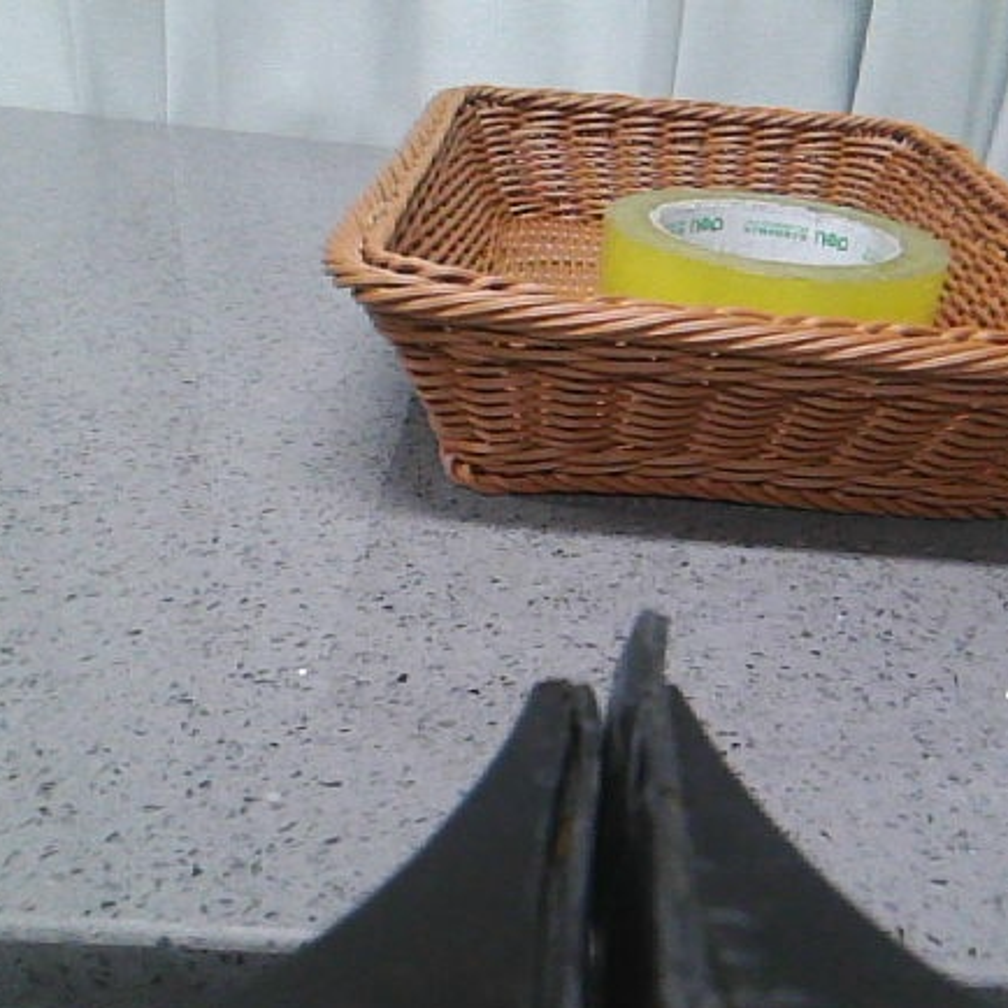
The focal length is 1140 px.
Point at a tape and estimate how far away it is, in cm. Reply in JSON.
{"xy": [783, 242], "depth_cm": 40.8}
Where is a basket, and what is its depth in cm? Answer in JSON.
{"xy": [556, 389], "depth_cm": 29.0}
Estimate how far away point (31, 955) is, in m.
0.18
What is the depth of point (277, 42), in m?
0.71
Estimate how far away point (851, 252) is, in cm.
39.4
